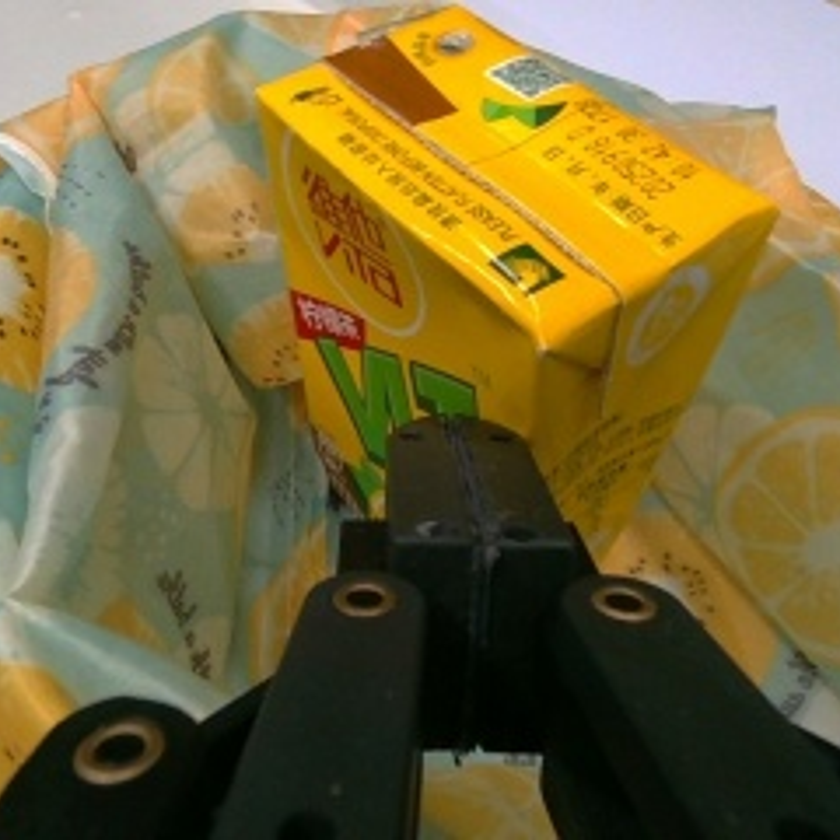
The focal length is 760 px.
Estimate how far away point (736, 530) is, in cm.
15.9
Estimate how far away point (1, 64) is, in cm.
32.1
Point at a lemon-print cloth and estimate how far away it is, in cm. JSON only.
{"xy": [68, 558], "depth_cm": 9.9}
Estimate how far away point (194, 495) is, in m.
0.148
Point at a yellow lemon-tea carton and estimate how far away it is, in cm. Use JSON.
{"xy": [519, 246], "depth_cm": 9.6}
